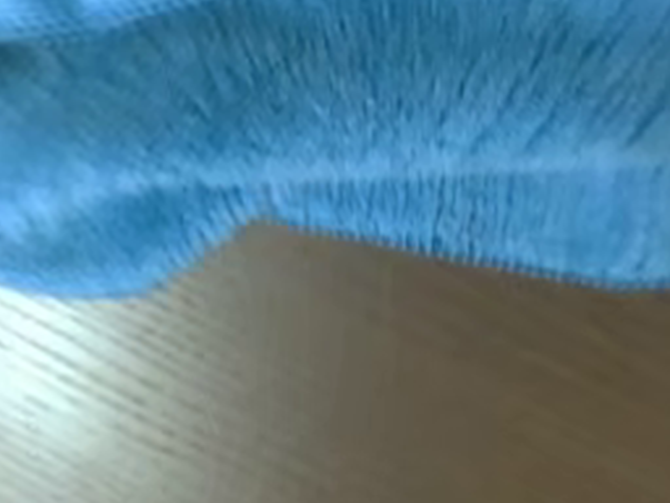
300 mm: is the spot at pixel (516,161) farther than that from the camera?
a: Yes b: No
b
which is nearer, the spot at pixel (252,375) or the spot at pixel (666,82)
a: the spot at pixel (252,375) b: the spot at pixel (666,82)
b
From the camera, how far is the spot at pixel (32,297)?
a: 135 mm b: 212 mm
b
